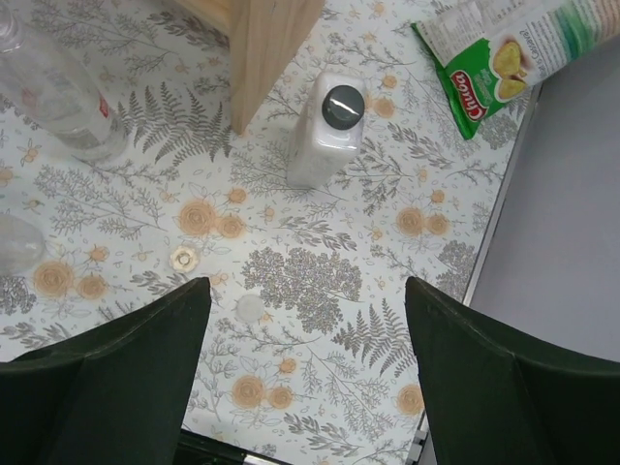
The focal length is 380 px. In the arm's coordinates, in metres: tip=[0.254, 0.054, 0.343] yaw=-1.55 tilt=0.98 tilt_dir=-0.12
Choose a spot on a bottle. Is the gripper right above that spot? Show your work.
Bottle: pixel (46, 82)
Where the gripper would land: (256, 277)
Offset right in the image ≈ -0.168 m
Offset up in the image ≈ 0.145 m
Image right, in the arm's axes = (cos(yaw), sin(yaw)) = (cos(-1.55), sin(-1.55)) = (0.021, -1.000)
Image up, in the arm's axes = (-sin(yaw), cos(yaw)) = (1.000, 0.021)
Move = offset right * image right + offset up * image up = -0.168 * (0.021, -1.000) + 0.145 * (1.000, 0.021) = (0.141, 0.171) m
Goal = tip + move = (0.254, 0.054) + (0.141, 0.171) = (0.395, 0.225) m
Length of the move = sqrt(0.141^2 + 0.171^2) = 0.222 m
Lined up (within 0.02 m)? 0.222 >= 0.02, so no
